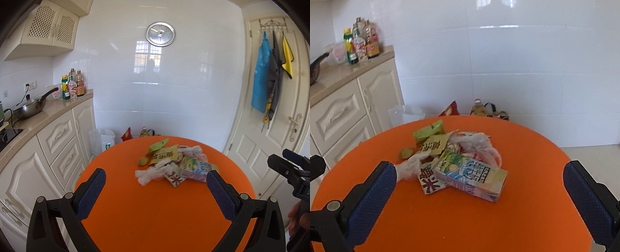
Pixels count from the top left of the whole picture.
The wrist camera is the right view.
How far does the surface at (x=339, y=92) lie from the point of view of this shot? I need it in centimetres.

The range from the camera to the surface at (x=339, y=92) is 86.4 cm.

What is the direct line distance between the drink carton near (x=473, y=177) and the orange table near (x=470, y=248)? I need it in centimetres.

A straight line from the drink carton near (x=473, y=177) to the orange table near (x=470, y=248) would be 12.1 cm long.

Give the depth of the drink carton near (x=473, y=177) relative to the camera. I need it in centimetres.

The estimated depth of the drink carton near (x=473, y=177) from the camera is 33.1 cm.

